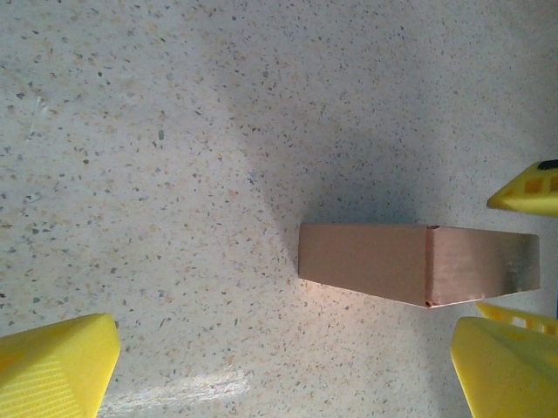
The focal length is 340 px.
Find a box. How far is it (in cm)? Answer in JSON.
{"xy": [392, 261], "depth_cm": 18.4}
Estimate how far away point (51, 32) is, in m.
0.160
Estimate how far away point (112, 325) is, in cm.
9.2
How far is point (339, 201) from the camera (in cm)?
27.4
